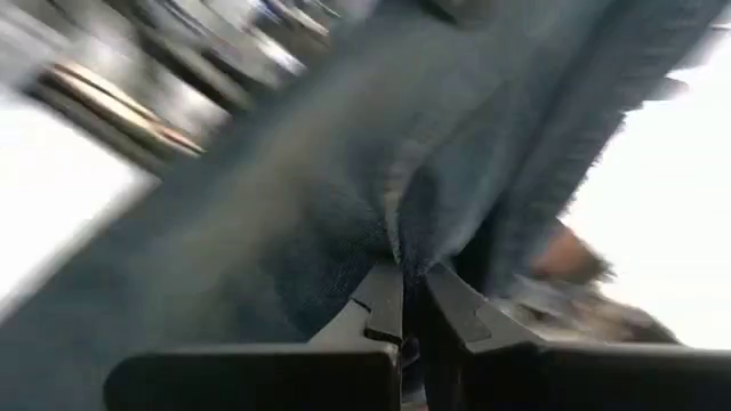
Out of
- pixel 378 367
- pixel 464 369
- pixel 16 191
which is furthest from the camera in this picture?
pixel 16 191

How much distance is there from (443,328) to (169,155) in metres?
0.685

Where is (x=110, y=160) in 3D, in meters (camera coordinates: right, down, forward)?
(-0.417, -0.076, 0.597)

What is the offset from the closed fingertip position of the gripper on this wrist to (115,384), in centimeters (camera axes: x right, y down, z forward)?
(-3.5, -0.1, -7.4)

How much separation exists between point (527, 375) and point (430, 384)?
0.143 feet

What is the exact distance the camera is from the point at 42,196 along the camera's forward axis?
46.2cm

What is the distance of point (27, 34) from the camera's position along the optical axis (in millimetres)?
551

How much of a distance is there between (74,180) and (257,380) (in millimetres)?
632

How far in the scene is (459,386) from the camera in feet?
0.198

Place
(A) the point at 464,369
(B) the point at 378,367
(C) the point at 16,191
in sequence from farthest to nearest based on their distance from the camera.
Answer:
(C) the point at 16,191 > (A) the point at 464,369 > (B) the point at 378,367

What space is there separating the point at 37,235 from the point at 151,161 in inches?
9.32

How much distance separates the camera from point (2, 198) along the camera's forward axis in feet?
1.385

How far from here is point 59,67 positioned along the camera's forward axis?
1.872 feet

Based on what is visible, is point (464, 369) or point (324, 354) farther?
point (464, 369)

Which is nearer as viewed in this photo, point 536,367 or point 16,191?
point 536,367

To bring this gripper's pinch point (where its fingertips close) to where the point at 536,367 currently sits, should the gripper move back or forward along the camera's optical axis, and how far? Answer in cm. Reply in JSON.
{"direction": "back", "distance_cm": 7.2}

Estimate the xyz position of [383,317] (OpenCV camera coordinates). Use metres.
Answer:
(0.003, 0.020, 0.067)

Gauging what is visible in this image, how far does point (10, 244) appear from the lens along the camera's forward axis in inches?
15.57

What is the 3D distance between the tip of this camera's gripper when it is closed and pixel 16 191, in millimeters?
544

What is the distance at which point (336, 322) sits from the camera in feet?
0.215

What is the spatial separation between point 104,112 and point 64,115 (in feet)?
0.172

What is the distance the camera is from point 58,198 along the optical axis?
0.479 metres

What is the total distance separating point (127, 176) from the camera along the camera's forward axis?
60.2 cm

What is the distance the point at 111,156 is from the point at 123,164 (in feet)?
0.070

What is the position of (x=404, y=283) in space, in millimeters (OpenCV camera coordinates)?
(9, 18, 85)
